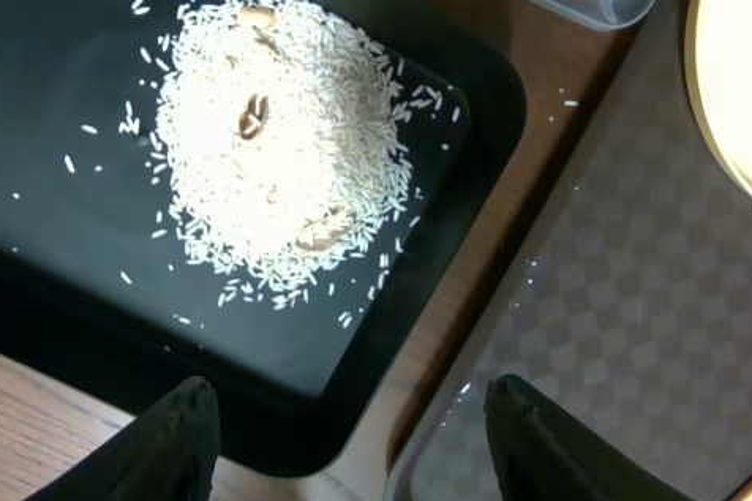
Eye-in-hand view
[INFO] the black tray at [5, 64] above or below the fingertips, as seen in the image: above
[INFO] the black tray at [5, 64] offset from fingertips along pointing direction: 15.1 cm
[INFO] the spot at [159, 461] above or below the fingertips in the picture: below
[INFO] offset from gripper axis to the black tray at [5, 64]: 14.4 cm to the left / 3.8 cm up
